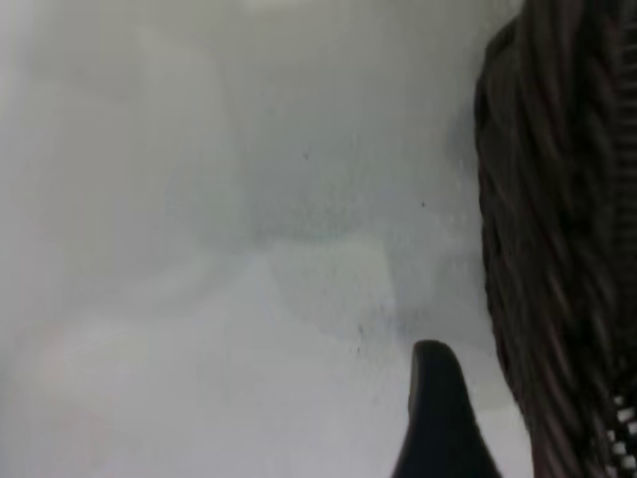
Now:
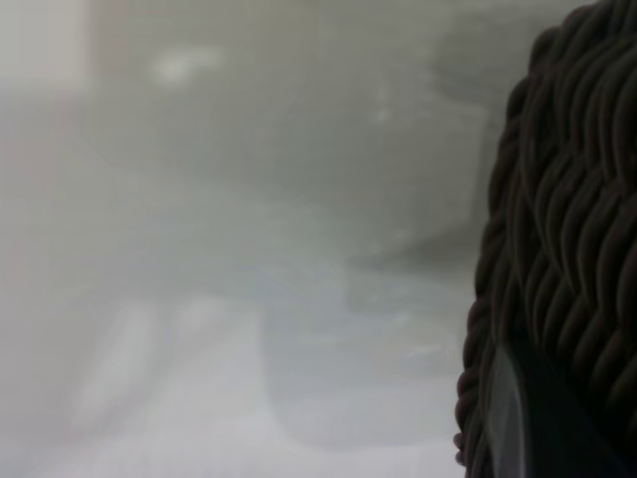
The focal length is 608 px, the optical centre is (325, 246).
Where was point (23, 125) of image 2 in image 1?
out of view
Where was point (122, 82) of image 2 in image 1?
out of view
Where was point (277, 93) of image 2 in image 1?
out of view
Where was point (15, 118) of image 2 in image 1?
out of view
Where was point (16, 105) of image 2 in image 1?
out of view
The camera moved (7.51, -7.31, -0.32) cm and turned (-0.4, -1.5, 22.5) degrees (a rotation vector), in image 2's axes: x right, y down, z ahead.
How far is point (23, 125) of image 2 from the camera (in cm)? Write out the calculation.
Match in image 1: out of view, so can't triangulate
Depth ≈ 18.1 cm
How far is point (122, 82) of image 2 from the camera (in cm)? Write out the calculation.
Match in image 1: out of view, so can't triangulate
Depth ≈ 18.6 cm
